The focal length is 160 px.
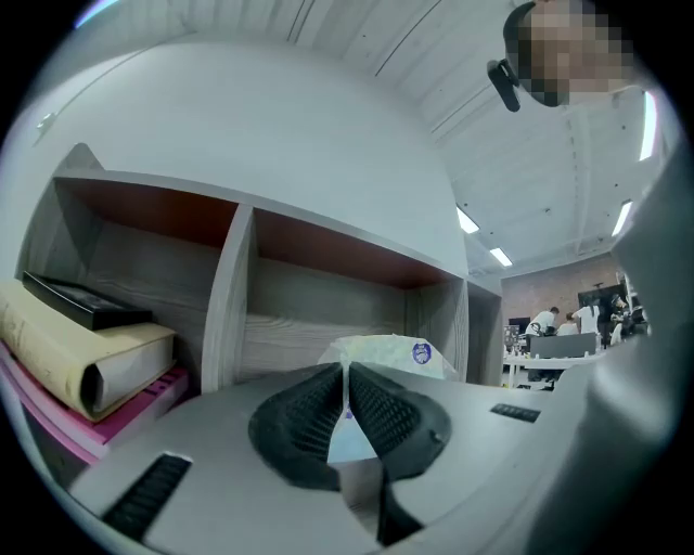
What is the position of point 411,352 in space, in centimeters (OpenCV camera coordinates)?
(5.7, 6.8, 13.4)

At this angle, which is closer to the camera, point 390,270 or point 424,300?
point 390,270

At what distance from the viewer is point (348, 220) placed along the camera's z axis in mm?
315

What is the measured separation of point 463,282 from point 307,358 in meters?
0.278

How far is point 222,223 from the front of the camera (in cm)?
13.4

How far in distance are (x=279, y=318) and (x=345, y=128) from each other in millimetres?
527

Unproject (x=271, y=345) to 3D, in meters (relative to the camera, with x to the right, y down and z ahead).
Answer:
(-0.109, 0.098, 0.212)

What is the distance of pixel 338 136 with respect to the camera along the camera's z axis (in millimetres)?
358

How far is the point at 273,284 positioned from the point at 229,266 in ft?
0.443

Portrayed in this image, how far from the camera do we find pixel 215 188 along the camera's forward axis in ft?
0.323

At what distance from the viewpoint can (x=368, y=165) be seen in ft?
1.255

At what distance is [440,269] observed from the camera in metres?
0.209

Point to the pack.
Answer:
(382, 352)

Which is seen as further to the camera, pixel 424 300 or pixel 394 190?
pixel 394 190

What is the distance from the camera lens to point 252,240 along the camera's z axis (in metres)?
0.144

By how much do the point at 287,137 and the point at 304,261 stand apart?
0.992 ft

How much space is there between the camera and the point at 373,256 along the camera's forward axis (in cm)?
19.0

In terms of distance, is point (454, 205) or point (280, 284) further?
point (454, 205)
